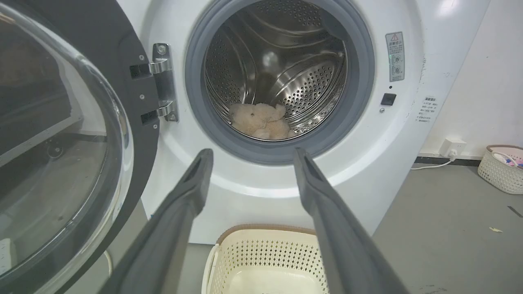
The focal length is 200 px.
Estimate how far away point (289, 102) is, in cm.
64.0
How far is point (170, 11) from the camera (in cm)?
30.9
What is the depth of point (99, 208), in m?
0.242
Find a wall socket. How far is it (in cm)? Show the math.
Position in the image: (452, 144)
Edges: (447, 157), (457, 138)
Apparent span = sqrt((457 - 447)^2 + (157 - 138)^2) = 21 px
True span: about 10.1 cm
Depth = focal length * true span / apparent span = 200 * 10.1 / 21 = 96.2 cm
